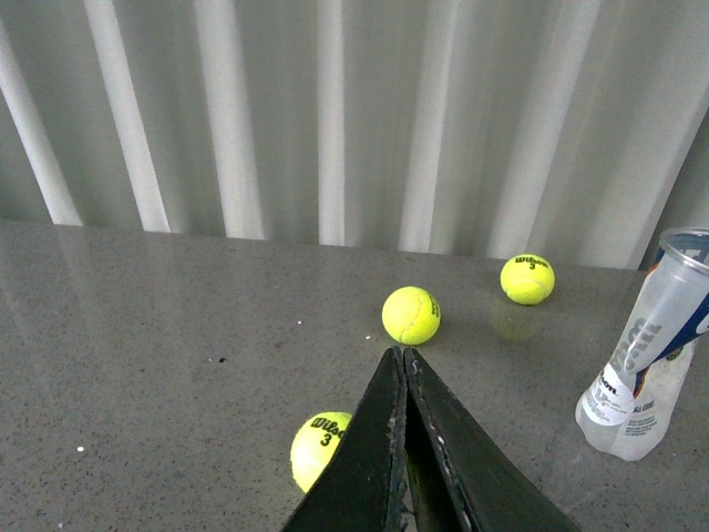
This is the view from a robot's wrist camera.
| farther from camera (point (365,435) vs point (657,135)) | Point (657,135) |
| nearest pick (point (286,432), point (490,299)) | Point (286,432) |
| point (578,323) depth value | 57.8 centimeters |
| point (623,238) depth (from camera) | 68.4 centimeters |
